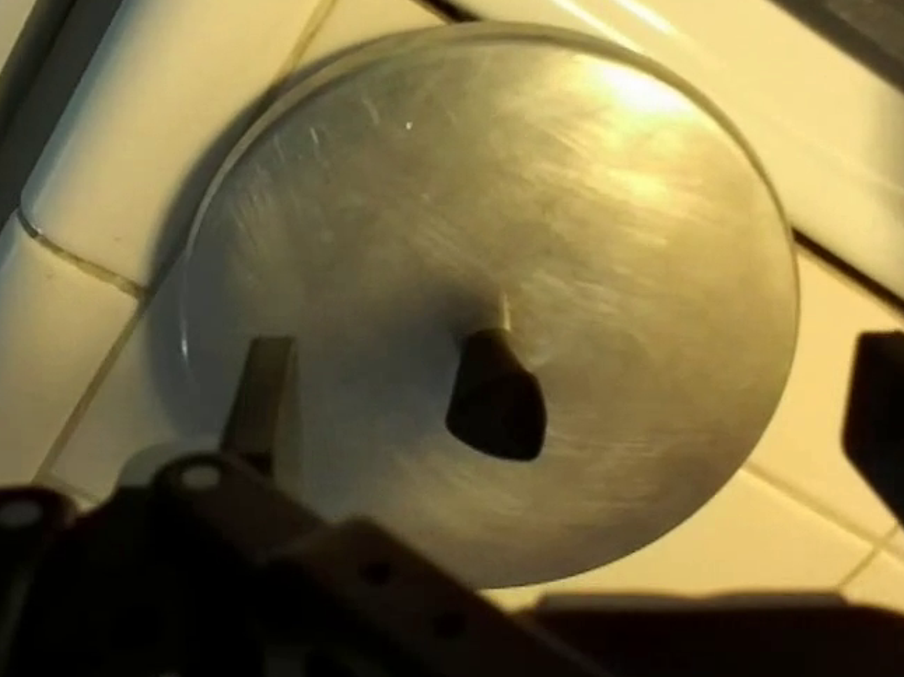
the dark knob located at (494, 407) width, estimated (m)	0.020
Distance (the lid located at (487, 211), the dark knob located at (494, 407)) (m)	0.047
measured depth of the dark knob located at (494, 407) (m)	0.220
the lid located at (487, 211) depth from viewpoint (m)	0.240
